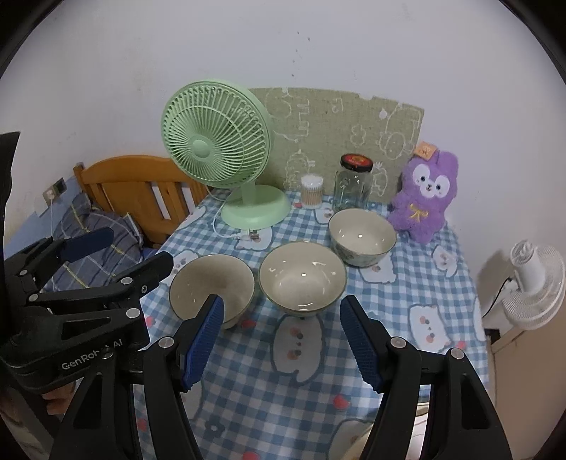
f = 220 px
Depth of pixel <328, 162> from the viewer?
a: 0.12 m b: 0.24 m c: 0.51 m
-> c: 0.51 m
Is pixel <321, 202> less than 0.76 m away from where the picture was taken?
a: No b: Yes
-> b: Yes
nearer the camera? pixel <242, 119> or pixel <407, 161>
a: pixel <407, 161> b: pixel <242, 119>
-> b: pixel <242, 119>
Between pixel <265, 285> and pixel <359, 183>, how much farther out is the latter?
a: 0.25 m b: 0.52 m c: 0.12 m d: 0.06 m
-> c: 0.12 m
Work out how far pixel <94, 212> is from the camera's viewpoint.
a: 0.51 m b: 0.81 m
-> b: 0.81 m
